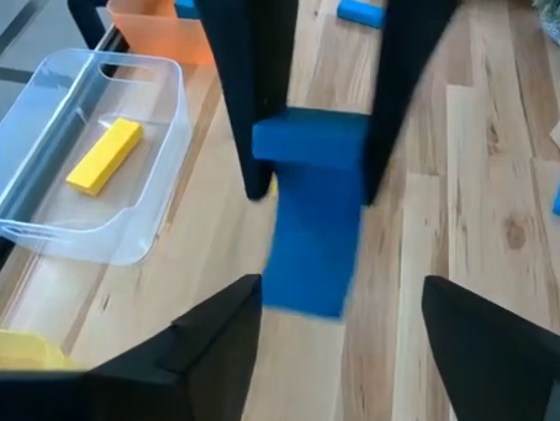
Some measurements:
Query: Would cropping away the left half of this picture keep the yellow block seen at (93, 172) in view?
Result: no
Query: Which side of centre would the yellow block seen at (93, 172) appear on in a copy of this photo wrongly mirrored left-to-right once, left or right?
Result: right
